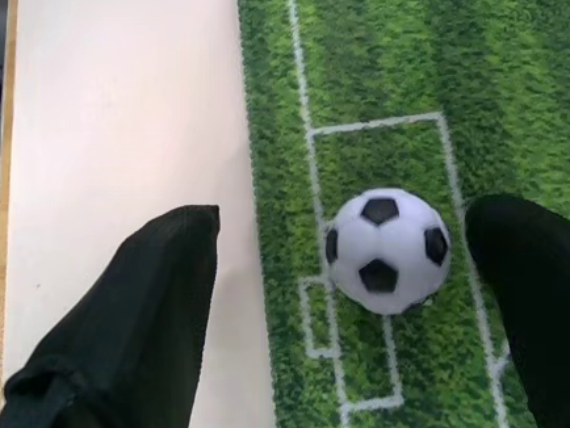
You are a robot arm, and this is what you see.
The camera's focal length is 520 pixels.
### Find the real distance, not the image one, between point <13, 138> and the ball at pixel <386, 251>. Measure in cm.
Approximately 9.5 cm.

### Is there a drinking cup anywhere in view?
No, there is no drinking cup in view.

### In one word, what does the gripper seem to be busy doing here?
Grasping

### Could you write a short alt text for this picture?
A black-and-white toy soccer ball sits on a green mat printed like a soccer field, between two dark gripper fingers.

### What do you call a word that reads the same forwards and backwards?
A palindrome

